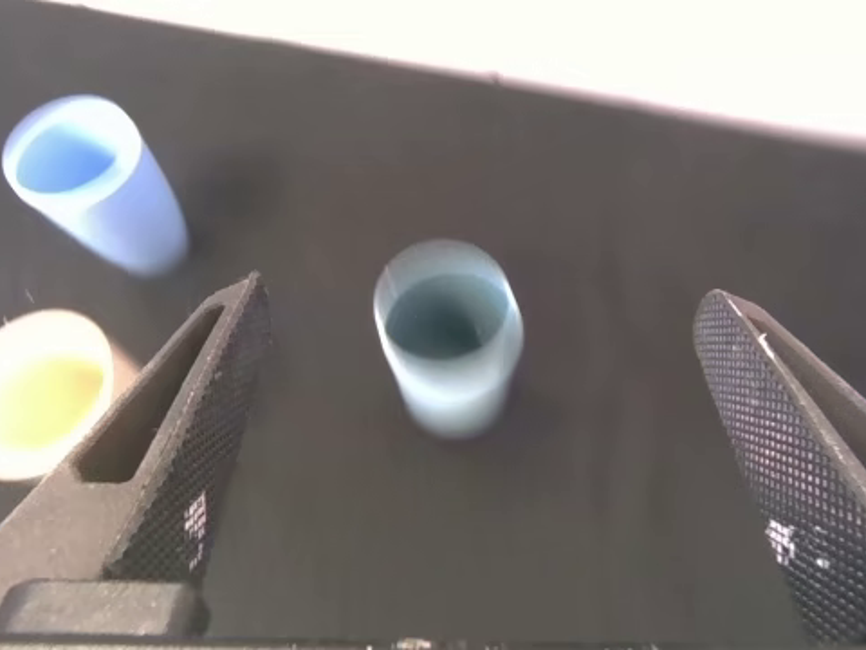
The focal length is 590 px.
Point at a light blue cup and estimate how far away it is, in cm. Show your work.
Pixel: (67, 168)
Endpoints: (69, 234), (140, 136)
Span in the image = √((140 − 69)² + (234 − 136)²) = 121 px
True span ≈ 7.8 cm
Distance = focal length × true span ÷ span in the image = 590 × 7.8 ÷ 121 = 38.0 cm
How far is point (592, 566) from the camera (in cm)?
34.3
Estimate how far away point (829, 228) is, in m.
0.435
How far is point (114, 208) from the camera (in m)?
0.358
